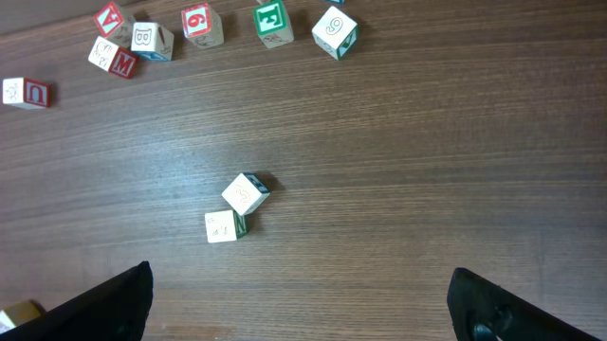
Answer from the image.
- What's the fingertip-to-target distance if the target is the lettered cube at x=26, y=93, in millimeters? A rough figure will do.
- 429 mm
- Lateral shift needed to align the end effector with the green-and-white cube at x=270, y=15, in millimeters? A rough figure will do.
- left: 30 mm
- What is the depth gap between the gripper fingertips and the green-and-white cube at x=270, y=15, along the approach direction only, in millimeters? A rough figure will do.
- 254 mm
